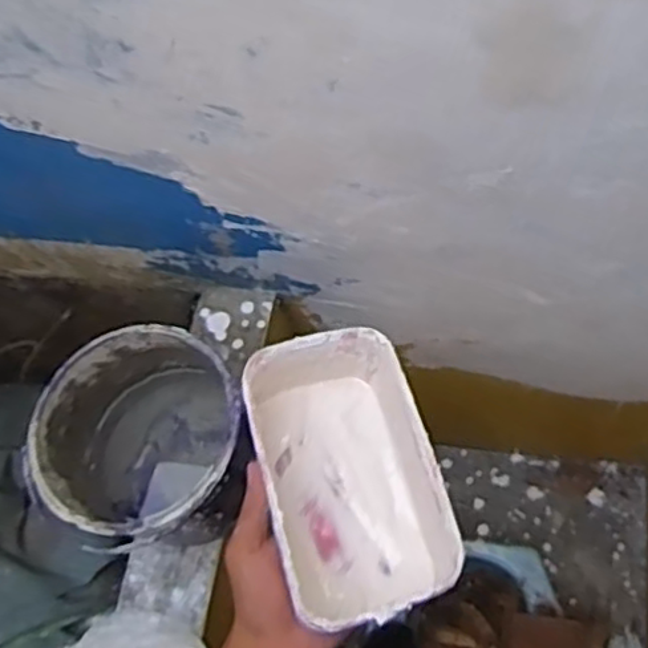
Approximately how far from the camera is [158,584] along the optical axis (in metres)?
0.877

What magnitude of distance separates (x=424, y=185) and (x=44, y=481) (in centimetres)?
42.5

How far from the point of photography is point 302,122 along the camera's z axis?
0.615m

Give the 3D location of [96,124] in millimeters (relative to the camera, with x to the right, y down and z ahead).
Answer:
(-191, -173, 678)

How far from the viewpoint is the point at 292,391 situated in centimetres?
61.2

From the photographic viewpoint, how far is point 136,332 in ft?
2.602

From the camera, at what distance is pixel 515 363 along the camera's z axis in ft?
3.561

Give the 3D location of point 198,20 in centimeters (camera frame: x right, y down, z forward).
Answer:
(-8.3, -20.6, 51.8)

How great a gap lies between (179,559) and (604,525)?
98.7cm

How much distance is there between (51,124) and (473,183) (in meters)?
0.370

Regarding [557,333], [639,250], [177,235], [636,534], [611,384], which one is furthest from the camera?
[636,534]

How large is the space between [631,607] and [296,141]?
126.3cm

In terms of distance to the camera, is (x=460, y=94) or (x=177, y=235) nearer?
(x=460, y=94)

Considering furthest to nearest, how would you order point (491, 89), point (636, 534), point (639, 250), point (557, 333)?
point (636, 534) → point (557, 333) → point (639, 250) → point (491, 89)

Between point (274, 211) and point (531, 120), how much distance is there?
0.309 metres

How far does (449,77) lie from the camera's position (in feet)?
1.682

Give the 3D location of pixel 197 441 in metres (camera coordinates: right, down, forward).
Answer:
(-0.134, 0.125, 0.901)

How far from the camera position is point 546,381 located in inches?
44.59

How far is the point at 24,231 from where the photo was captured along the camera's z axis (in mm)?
930

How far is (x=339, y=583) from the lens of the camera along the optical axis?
557 mm

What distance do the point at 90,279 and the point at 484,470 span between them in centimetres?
93.6

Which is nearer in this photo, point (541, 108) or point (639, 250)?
point (541, 108)
